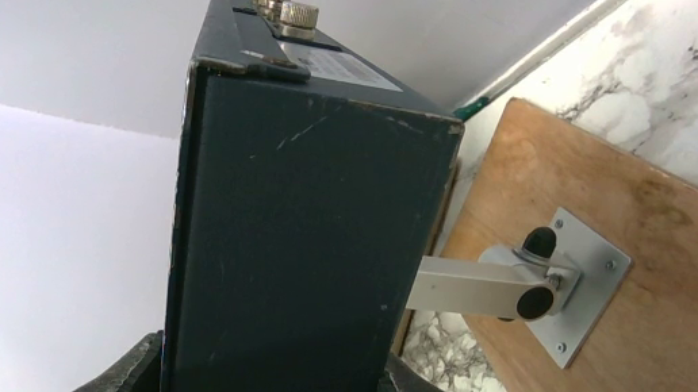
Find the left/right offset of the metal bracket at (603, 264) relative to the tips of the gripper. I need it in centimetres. 24.0 to the right
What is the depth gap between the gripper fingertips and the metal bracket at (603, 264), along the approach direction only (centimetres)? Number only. 17.6
